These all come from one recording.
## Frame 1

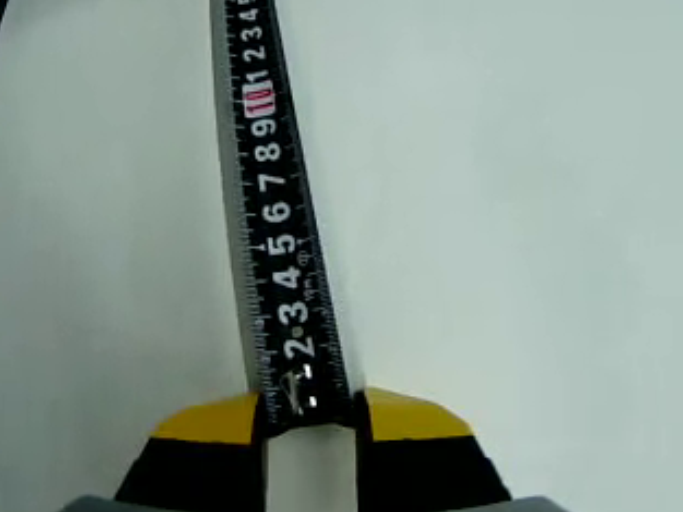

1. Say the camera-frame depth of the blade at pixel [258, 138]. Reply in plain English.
The depth is 14.0 cm.
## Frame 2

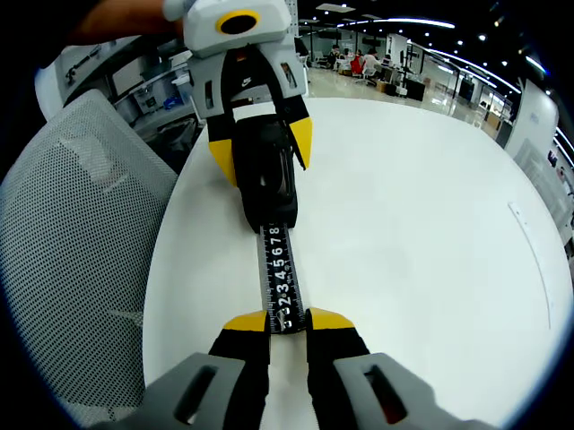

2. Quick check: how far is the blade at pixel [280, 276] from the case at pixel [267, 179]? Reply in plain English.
It comes to 7.0 cm.
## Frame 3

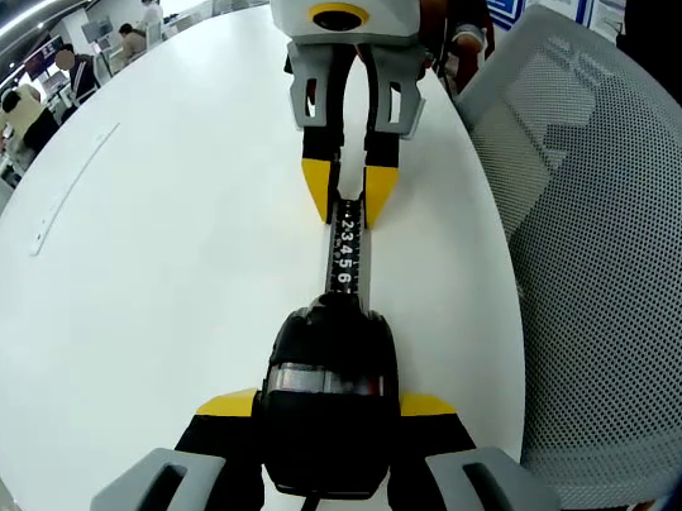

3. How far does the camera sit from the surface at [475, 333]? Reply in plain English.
Looks like 15.6 cm.
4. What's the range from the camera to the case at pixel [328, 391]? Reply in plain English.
Estimated at 7.5 cm.
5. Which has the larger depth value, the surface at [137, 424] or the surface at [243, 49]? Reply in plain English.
Probably the surface at [243, 49].
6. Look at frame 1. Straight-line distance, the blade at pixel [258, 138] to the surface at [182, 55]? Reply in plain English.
Roughly 6.0 cm in a straight line.
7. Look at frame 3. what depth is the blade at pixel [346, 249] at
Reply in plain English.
I'd estimate 18.4 cm.
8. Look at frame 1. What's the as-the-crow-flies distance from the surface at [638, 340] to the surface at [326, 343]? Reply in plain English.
It's about 11.6 cm.
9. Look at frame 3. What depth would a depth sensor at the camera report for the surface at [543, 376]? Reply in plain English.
Approximately 15.2 cm.
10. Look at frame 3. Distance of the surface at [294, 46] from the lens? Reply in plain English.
Depth: 13.7 cm.
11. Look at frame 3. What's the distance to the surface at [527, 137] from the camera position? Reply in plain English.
Around 21.8 cm.
